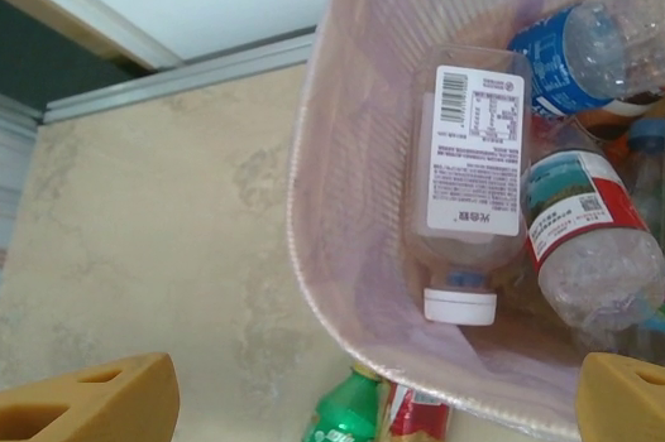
The white label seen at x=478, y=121 lies, in relation to the green bottle, on the right side of it in the image.
Judged by distance to the camera, the white label versus the green bottle is closer.
Toward the green bottle, the white label must move in the image in this vertical direction: down.
